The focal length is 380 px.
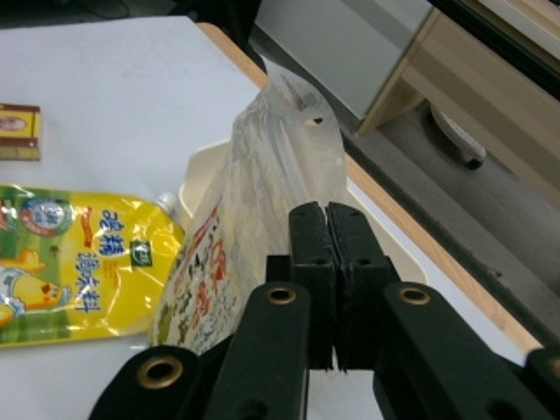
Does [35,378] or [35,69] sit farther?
[35,69]

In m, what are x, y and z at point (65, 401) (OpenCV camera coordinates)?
(-0.160, 0.143, 0.286)

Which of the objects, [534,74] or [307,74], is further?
[307,74]

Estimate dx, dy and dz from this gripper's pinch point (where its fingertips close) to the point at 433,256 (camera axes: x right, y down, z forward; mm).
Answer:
(207, 60, 424)

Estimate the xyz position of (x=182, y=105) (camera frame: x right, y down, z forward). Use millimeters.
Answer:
(-132, -142, 521)

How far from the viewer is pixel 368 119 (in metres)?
1.628

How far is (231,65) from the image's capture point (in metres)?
0.615

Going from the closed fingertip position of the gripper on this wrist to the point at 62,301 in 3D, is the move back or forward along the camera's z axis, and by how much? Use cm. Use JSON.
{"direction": "forward", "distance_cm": 20.1}

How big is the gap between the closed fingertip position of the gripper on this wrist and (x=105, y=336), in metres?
0.272

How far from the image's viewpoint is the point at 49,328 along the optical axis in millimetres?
301

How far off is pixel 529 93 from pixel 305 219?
4.628 feet

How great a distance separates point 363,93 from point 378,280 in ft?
5.321

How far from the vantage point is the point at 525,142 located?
1.264 meters

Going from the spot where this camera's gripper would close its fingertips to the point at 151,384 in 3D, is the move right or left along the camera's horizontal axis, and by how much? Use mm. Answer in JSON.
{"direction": "left", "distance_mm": 29}

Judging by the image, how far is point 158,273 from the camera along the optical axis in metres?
0.357

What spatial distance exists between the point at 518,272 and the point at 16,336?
1682 millimetres

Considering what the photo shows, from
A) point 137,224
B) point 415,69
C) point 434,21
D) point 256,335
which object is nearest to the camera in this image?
point 256,335

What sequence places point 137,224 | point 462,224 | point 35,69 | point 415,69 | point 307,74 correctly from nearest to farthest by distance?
point 137,224
point 35,69
point 415,69
point 462,224
point 307,74

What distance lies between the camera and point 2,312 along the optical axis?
0.290 meters

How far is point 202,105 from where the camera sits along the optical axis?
1.752 ft

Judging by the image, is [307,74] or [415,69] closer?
[415,69]

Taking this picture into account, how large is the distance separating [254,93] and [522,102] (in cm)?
106.2

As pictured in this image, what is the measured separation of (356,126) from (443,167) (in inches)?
18.55

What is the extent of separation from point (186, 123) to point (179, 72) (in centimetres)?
11.0

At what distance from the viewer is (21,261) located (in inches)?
12.35

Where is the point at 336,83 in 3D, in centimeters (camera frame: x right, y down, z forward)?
(24.8, -55.1, 164.2)

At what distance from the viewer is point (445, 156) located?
1.820 m
